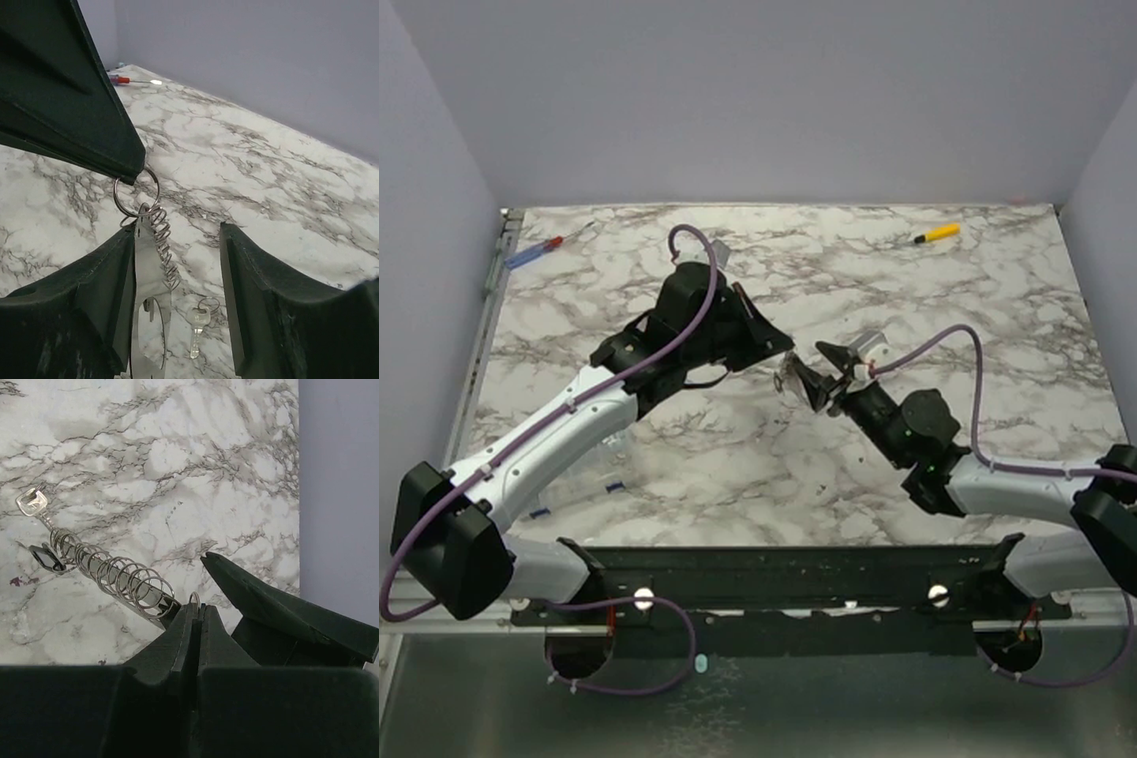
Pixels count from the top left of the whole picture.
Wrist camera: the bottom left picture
Query: what depth is the point at (272, 622) at
Report lengths in cm. Digits only.
Result: 21.3
Query: Measure how far the point at (301, 459) and the point at (109, 685) are from each other. Report lengths in cm. Digits only.
Result: 75.6
Query: Answer this for the image: the point at (16, 443) closer to the camera than the point at (245, 460)? (yes/no)
Result: yes
Query: Please tell me the depth of the point at (76, 608) as seen from the camera. Report lengths in cm. Digits only.
Result: 34.5
Query: Looking at this photo, what's the depth of the point at (109, 685)? Report lengths in cm. Digits only.
Result: 3.4
